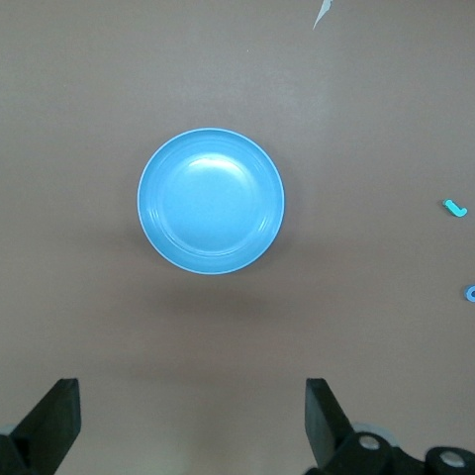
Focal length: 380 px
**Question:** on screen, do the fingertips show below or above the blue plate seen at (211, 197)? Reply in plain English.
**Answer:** In the frame, the fingertips are below the blue plate seen at (211, 197).

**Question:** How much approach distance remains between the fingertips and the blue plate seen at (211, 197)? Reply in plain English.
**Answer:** About 37.6 centimeters along the axis.

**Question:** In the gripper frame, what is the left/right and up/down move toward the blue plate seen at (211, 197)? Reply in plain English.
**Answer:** It's 0.1 centimeters to the right and 9.1 centimeters up in the gripper's frame.

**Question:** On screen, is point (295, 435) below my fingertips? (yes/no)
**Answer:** Yes.

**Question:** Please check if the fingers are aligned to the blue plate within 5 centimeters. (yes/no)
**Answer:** no

